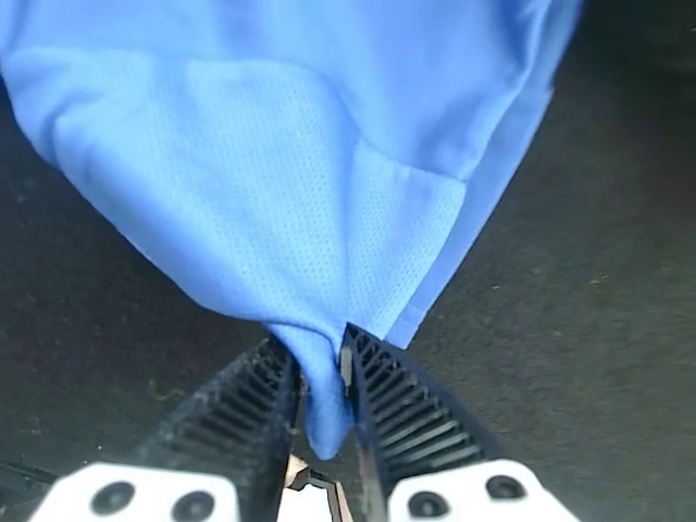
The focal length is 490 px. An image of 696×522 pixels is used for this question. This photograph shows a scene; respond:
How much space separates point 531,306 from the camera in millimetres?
209

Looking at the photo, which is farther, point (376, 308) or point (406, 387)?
point (376, 308)

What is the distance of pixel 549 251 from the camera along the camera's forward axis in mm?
202

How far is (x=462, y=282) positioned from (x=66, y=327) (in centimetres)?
17.0

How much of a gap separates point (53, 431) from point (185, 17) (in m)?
0.193

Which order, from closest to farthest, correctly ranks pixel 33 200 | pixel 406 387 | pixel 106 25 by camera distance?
pixel 406 387
pixel 106 25
pixel 33 200

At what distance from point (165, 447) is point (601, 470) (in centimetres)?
22.4

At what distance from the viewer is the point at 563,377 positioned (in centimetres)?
22.0

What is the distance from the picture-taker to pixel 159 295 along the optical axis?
0.208 metres

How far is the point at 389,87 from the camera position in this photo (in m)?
0.165

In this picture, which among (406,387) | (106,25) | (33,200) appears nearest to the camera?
(406,387)

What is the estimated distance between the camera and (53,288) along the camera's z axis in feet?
0.682

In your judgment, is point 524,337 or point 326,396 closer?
point 326,396

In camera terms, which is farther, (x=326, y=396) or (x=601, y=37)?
(x=601, y=37)

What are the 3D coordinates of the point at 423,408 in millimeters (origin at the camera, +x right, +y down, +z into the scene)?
(16, 30, 98)

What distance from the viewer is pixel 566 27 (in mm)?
172

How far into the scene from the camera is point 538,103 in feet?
0.560

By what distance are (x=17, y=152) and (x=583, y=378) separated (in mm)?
252

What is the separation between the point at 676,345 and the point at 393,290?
0.464 feet

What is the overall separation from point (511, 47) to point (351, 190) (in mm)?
70

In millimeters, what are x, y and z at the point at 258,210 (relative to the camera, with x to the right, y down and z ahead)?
(-23, -12, 135)

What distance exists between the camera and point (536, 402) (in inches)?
8.80

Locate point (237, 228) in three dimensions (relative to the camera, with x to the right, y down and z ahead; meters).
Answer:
(-0.028, -0.007, 0.131)
